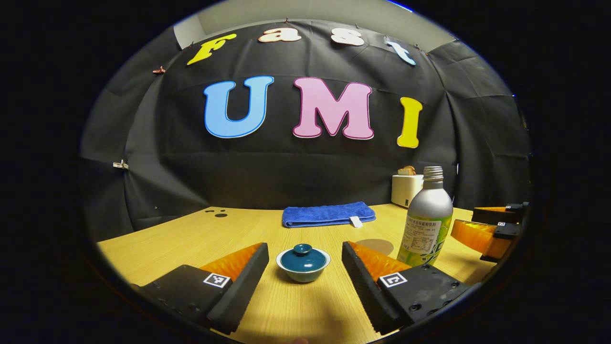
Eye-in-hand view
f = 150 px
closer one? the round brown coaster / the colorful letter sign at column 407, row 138 The round brown coaster.
